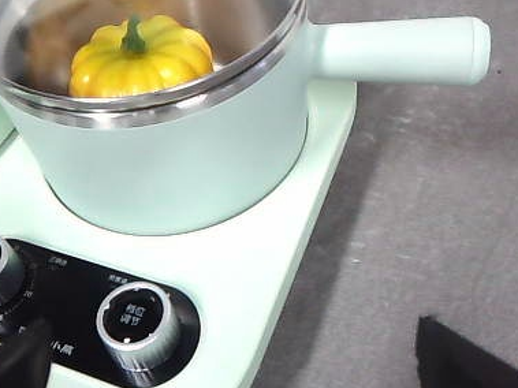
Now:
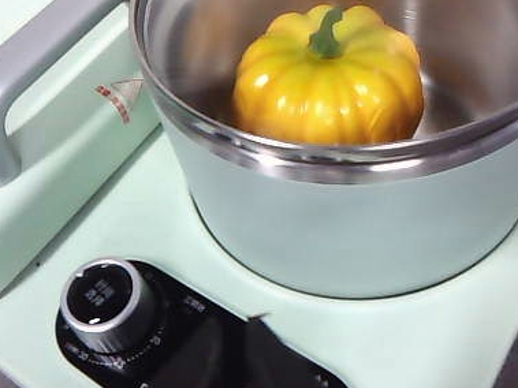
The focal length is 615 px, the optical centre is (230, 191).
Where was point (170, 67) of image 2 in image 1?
[10, 71]
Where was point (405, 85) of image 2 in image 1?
[198, 66]
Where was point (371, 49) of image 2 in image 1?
[170, 43]
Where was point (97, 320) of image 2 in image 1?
out of view
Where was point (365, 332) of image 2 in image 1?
[195, 254]
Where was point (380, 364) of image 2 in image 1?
[208, 273]
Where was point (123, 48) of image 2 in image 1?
out of view
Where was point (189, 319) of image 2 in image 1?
[54, 272]
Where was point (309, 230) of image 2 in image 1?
[133, 173]
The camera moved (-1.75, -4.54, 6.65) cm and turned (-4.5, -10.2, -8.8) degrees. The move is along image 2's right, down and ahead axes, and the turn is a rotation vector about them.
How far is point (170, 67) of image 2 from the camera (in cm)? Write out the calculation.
In image 1: (10, 71)
Lens distortion: small
Corrected for the turn = (10, 71) rotated by (4.5, 10.2, 8.8) degrees = (148, 3)
Parallax in y = 3 − 67 = -64 px
Pixels from centre = 3 − 191 = -188 px
Depth = (focal length × move down − pixels from centre × move ahead) ÷ parallax = (615 × (-4.54) − (-188) × 6.65) ÷ (-64) = (-2792.1 − (-1250.2)) ÷ (-64) = -1541.9 ÷ (-64) = 24.1 cm
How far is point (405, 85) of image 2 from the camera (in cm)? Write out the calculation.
In image 1: (198, 66)
Lens distortion: small
Corrected for the turn = (198, 66) rotated by (4.5, 10.2, 8.8) degrees = (332, 18)
Parallax in x = 332 − 405 = -73 px
Pixels from centre = 332 − 230 = 102 px
Depth = (focal length × move right − pixels from centre × move ahead) ÷ parallax = (615 × (-1.75) − 102 × 6.65) ÷ (-73) = (-1076.25 − 678.3) ÷ (-73) = -1754.55 ÷ (-73) = 24.0 cm
